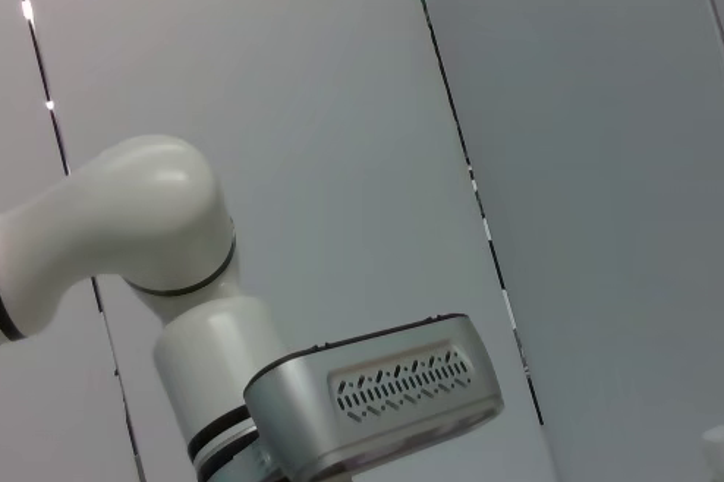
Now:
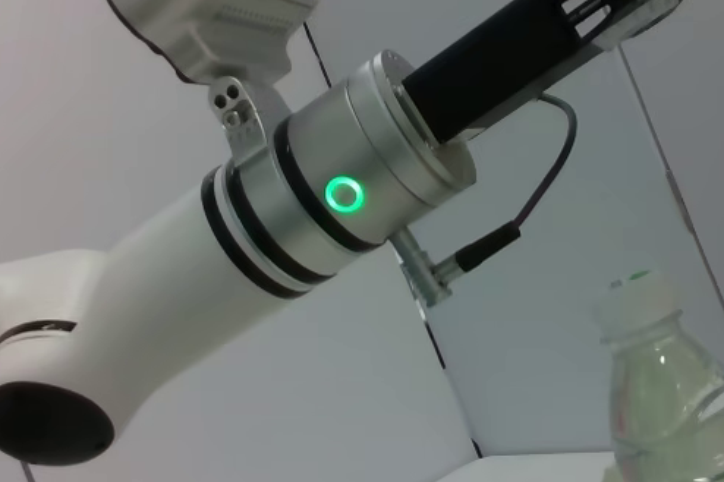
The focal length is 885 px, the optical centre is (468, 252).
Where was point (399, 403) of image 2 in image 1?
[499, 467]
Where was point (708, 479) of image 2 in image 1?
out of view
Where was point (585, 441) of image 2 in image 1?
out of view
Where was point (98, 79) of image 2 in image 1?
[258, 130]
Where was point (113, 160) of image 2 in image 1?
[262, 206]
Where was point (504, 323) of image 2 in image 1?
[613, 404]
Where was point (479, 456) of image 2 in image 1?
out of view
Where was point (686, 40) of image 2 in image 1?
out of view
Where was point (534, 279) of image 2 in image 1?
[647, 366]
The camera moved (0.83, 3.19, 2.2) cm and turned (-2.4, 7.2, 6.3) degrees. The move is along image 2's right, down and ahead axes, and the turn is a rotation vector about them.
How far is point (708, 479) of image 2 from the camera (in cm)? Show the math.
Match in image 1: out of view, so can't triangulate
Depth ~ 32.0 cm
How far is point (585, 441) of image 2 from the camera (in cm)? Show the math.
Match in image 1: out of view, so can't triangulate
Depth ~ 81.1 cm
